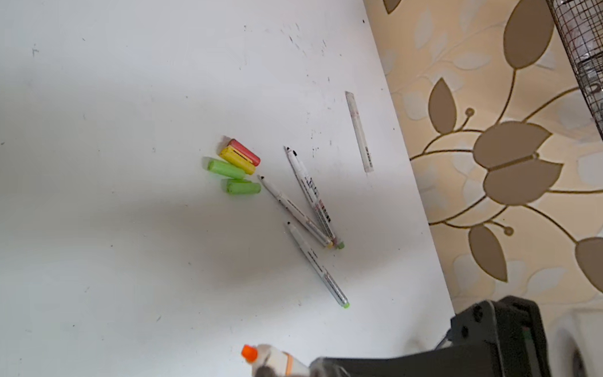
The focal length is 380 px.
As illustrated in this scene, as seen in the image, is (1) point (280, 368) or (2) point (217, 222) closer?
(1) point (280, 368)

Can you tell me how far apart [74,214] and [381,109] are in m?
0.594

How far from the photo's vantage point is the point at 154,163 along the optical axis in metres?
0.330

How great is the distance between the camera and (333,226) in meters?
0.516

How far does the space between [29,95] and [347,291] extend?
39.0cm

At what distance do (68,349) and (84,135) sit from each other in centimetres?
14.1

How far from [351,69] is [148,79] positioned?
0.431 meters

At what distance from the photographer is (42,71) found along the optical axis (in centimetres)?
27.7

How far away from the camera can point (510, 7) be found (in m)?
0.729

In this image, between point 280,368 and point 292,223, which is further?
point 292,223

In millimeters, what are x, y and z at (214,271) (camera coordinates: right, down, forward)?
(-79, 70, 351)

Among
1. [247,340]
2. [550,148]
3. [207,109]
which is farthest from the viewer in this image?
[550,148]

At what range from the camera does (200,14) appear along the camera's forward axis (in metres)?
0.423

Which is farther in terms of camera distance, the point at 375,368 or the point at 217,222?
the point at 217,222

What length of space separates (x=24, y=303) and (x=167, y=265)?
100 millimetres

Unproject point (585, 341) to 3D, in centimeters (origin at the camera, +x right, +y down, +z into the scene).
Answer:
(7.7, 3.9, 10.7)

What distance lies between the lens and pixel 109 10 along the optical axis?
0.334 m

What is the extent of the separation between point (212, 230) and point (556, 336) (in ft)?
0.944

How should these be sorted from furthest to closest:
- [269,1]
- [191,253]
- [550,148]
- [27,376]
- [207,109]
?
[550,148]
[269,1]
[207,109]
[191,253]
[27,376]

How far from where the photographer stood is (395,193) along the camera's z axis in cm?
69.4

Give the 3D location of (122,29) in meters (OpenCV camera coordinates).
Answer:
(-0.163, -0.135, 0.339)

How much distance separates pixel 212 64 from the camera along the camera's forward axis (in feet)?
1.372

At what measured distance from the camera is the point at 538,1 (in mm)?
701
